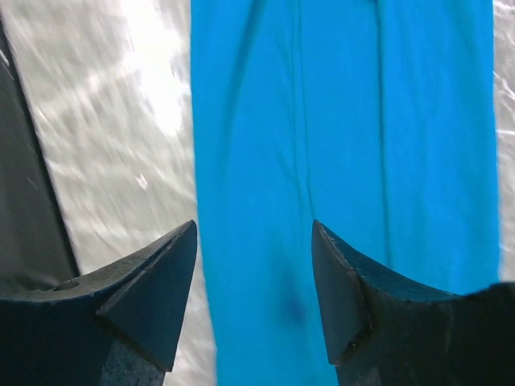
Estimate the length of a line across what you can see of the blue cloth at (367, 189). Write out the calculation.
True size ≈ 24.8 cm
Endpoints: (198, 194), (496, 186)
Apparent size = √((496 − 198)² + (194 − 186)²) = 298 px
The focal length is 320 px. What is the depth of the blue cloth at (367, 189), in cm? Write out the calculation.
Distance = focal length × true size / apparent size = 320 × 24.8 / 298 = 26.6 cm
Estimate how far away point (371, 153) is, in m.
0.259
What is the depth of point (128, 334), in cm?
7.6
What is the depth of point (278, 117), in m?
0.255
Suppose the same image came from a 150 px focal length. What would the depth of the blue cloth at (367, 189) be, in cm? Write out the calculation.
Distance = focal length × true size / apparent size = 150 × 24.8 / 298 = 12.5 cm
